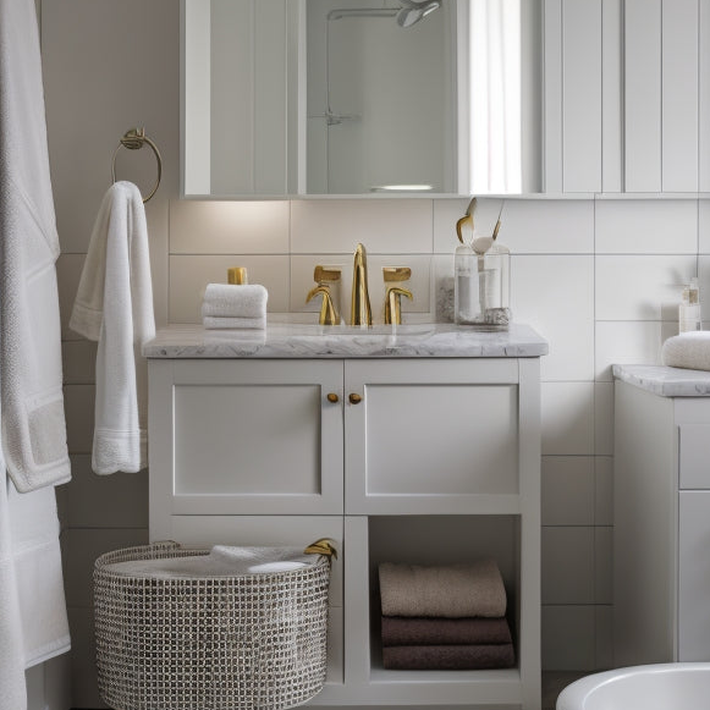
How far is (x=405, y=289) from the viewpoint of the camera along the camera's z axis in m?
2.40

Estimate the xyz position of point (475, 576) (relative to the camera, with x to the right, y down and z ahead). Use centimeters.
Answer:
(28, 50, 221)

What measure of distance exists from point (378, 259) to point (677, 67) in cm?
87

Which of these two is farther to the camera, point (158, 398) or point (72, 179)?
point (72, 179)

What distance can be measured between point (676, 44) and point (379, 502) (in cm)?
132

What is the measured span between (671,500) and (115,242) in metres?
1.25

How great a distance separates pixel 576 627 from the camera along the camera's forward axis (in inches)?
96.6

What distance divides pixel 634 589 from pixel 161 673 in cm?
107

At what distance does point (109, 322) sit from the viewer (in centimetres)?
198

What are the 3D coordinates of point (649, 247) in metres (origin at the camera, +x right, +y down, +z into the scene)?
(0.74, -0.27, 2.39)

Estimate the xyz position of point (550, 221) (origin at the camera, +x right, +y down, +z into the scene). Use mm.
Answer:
(489, -333, 2391)

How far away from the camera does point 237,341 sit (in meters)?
2.02

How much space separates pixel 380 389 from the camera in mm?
2012

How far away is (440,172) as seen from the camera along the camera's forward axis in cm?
234

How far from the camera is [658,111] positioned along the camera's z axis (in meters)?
2.31

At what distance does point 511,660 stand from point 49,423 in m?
1.10

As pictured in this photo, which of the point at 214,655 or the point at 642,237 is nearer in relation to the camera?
the point at 214,655

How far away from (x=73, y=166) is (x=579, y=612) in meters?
1.69

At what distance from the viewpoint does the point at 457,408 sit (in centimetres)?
201

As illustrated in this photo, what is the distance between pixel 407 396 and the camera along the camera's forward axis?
2.01m
